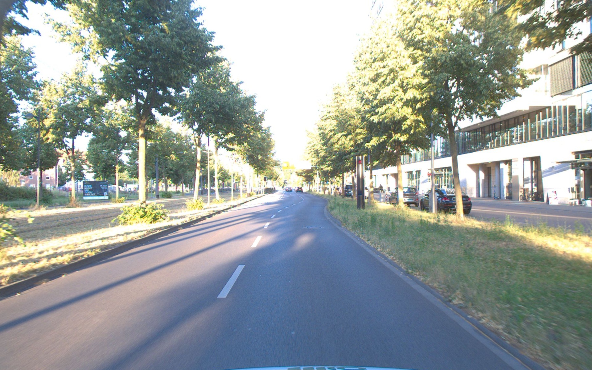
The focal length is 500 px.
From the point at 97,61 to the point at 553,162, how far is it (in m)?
32.1

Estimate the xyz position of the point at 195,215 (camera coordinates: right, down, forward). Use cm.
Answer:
(-532, 161, 2512)

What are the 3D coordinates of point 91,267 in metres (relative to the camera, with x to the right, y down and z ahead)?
(-4.06, 1.59, 9.65)

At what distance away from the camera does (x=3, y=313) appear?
20.5ft

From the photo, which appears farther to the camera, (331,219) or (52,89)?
(52,89)

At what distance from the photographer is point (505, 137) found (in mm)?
45337

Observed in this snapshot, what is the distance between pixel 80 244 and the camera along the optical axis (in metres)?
12.4

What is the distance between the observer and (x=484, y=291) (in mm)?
6454

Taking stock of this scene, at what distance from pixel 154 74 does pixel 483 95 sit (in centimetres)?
1142

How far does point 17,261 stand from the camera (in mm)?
9344

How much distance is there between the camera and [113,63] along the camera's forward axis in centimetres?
1655

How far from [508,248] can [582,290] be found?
494cm

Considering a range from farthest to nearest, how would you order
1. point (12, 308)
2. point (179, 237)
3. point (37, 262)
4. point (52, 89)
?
point (52, 89) > point (179, 237) > point (37, 262) > point (12, 308)

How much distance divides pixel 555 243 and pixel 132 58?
13307 millimetres

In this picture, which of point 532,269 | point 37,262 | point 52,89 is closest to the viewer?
point 532,269

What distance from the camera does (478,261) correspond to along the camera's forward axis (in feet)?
31.4

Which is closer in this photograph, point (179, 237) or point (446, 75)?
point (179, 237)

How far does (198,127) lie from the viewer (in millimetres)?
28924

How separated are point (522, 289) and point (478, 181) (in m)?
51.2

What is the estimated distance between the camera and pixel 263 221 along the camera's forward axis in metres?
23.7

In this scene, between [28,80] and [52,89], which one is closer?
[28,80]

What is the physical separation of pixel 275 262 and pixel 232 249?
2.51 metres

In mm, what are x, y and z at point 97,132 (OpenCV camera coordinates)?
(-16701, -3876, 40849)
